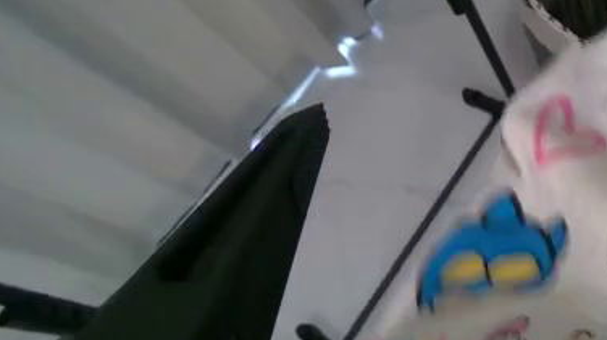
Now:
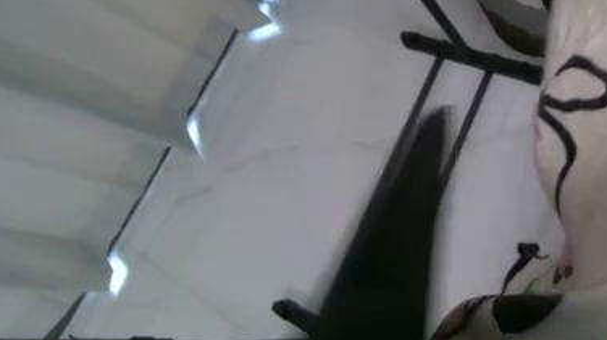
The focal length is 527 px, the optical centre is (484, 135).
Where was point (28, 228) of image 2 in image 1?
[96, 214]
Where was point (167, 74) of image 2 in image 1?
[245, 95]
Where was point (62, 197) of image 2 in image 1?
[131, 191]
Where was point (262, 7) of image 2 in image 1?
[341, 48]
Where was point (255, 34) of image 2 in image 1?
[331, 72]
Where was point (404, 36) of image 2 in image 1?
[466, 92]
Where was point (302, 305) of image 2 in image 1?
[325, 333]
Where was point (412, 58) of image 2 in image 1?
[469, 114]
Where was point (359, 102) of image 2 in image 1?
[414, 148]
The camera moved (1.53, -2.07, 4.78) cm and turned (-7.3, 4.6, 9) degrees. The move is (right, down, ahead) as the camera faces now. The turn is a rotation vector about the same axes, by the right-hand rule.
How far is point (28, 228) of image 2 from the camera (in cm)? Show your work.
Match in image 1: (96, 214)
Lens distortion: too large to triangulate
Depth by eye ≈ 123.5 cm
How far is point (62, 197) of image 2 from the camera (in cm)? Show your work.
Match in image 1: (131, 191)
Lens distortion: too large to triangulate
Depth by eye ≈ 128.4 cm
